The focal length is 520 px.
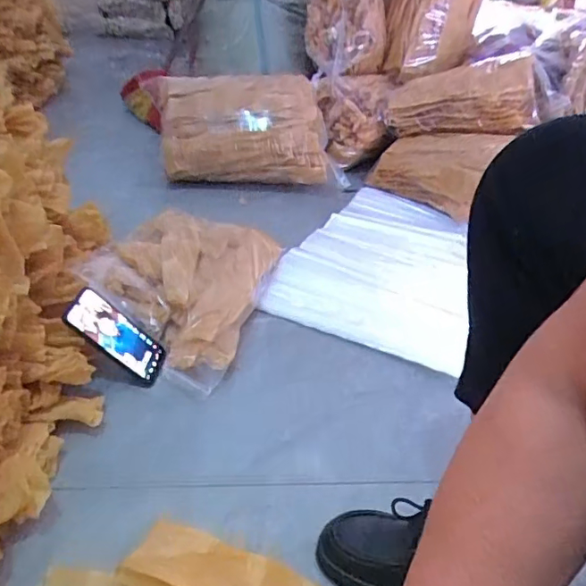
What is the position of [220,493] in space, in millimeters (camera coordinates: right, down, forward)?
(-92, 252, 658)

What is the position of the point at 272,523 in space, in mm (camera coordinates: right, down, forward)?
(-25, 281, 639)

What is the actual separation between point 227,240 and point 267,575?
23.58 inches

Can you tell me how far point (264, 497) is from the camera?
661 mm

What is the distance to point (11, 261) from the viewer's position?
2.100ft

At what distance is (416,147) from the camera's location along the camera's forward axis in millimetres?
1372

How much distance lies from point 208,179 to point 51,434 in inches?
33.31

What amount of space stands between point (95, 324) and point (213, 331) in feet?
0.56

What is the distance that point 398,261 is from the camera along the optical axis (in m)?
1.10

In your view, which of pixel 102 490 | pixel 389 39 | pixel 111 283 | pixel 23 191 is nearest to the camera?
pixel 102 490

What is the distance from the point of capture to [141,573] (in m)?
0.52

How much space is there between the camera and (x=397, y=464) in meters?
0.71

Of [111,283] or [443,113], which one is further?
[443,113]

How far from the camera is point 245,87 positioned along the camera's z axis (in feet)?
4.17

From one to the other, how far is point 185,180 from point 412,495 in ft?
3.24

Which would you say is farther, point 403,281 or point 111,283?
point 403,281

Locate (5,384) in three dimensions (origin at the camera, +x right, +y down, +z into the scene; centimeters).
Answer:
(-36.3, 11.6, 66.1)

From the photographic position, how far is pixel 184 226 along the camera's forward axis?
3.322ft

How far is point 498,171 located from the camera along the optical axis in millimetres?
460

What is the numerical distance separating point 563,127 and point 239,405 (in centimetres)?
54.4

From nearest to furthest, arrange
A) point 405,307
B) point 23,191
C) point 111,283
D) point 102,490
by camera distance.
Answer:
point 102,490, point 23,191, point 111,283, point 405,307

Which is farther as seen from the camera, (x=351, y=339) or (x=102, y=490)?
(x=351, y=339)

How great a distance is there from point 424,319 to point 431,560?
684 millimetres
